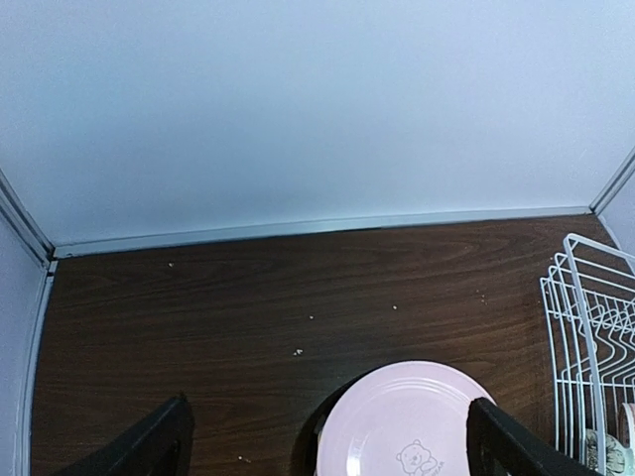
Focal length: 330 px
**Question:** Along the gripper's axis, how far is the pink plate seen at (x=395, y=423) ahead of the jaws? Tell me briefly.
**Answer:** 0.129 meters.

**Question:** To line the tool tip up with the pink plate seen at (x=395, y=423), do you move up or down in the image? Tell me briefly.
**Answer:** Down, toward the pink plate seen at (x=395, y=423).

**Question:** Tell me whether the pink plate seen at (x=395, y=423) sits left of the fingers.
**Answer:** no

